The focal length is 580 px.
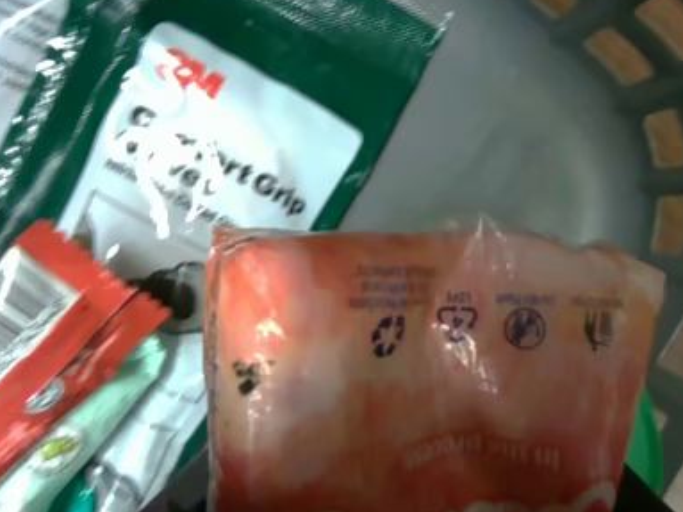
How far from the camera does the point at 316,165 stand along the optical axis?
0.164m

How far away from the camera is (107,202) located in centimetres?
15.6

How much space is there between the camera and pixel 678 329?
0.140 metres

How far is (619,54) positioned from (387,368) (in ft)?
0.413

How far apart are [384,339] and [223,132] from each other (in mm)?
111

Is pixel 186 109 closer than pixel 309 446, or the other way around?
pixel 309 446

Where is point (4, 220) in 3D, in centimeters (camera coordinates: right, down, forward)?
(-8.3, -0.9, 15.4)

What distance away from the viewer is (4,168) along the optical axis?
153 millimetres

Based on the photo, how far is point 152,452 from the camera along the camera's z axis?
157mm

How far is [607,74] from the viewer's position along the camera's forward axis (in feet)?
0.508

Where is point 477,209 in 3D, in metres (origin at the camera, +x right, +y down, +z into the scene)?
(0.042, -0.014, 0.174)

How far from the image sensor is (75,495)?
0.512 ft

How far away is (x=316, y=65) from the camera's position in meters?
0.162

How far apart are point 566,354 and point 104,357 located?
0.104 metres

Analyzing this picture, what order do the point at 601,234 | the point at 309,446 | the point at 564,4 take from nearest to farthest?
the point at 309,446
the point at 564,4
the point at 601,234

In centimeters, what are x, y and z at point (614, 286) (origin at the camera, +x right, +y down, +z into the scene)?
(3.2, 0.4, 6.4)

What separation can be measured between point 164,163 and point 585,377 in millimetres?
125

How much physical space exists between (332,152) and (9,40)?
8.4 cm

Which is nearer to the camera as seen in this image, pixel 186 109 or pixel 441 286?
pixel 441 286

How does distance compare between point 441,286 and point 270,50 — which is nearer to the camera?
point 441,286

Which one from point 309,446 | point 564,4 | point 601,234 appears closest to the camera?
point 309,446

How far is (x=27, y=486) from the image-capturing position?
136 millimetres

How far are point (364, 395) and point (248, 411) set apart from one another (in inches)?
0.48
